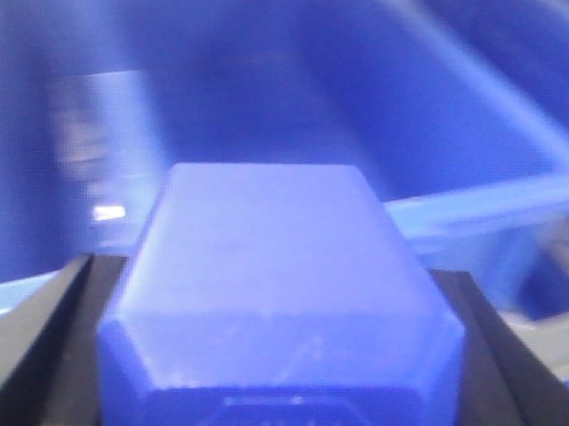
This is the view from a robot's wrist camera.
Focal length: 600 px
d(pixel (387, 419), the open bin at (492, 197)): 319 millimetres.
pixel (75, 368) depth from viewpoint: 88 millimetres.
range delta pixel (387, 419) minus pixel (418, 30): -421 millimetres.
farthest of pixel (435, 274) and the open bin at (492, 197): The open bin at (492, 197).
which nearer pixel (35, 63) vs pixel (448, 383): Pixel (448, 383).
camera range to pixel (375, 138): 589 millimetres.
